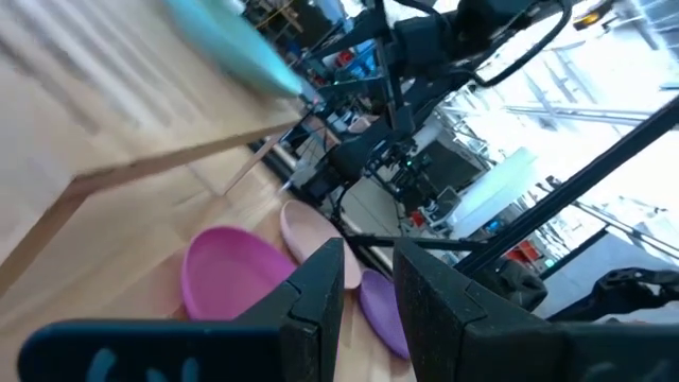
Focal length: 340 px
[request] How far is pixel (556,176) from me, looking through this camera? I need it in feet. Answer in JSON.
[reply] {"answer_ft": 14.6}
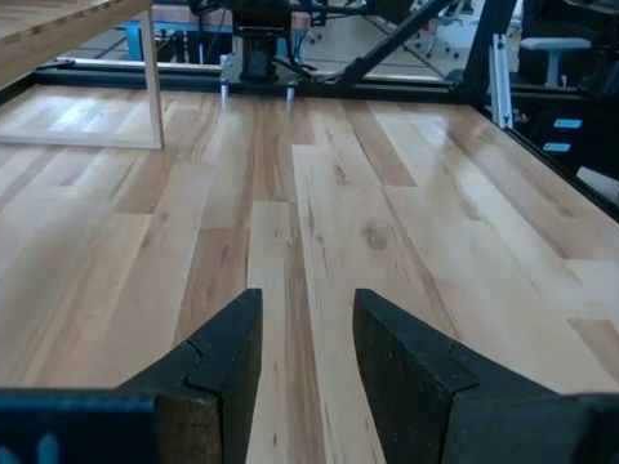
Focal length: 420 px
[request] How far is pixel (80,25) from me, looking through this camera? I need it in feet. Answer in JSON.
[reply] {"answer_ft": 0.8}
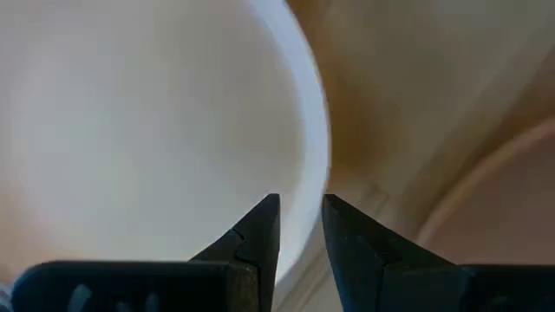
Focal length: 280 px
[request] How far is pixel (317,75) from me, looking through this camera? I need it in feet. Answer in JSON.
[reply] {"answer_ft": 0.4}
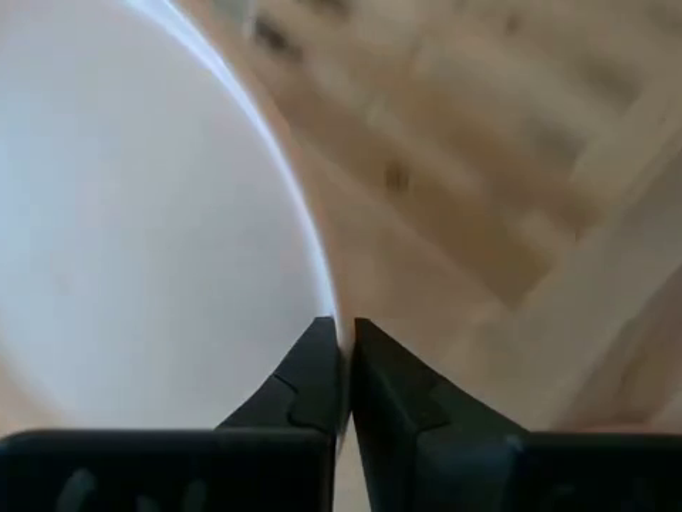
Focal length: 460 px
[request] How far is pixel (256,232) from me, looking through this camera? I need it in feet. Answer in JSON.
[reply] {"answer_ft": 0.4}
